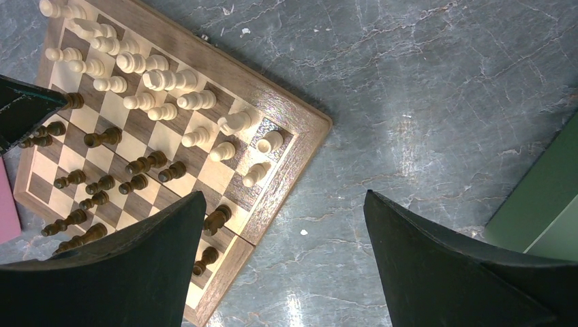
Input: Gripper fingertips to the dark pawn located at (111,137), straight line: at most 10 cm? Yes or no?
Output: No.
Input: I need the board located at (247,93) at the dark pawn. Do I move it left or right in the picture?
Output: Left.
